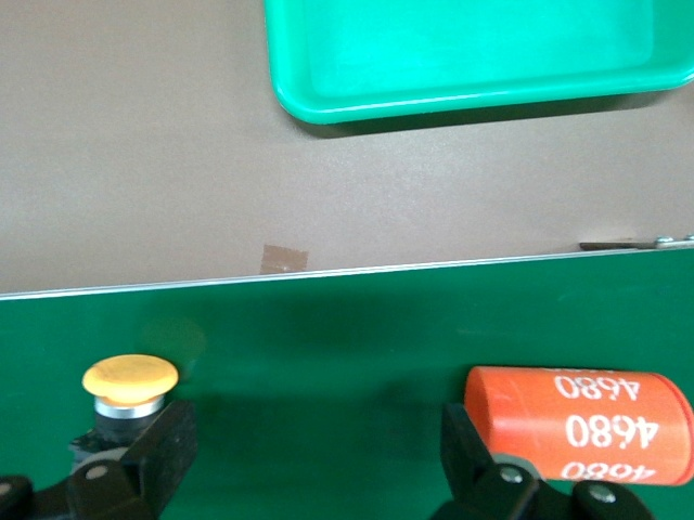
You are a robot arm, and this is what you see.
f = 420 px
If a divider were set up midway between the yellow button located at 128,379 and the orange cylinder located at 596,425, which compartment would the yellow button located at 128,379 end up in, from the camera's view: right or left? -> Left
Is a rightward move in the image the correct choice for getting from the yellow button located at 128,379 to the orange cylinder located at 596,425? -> Yes
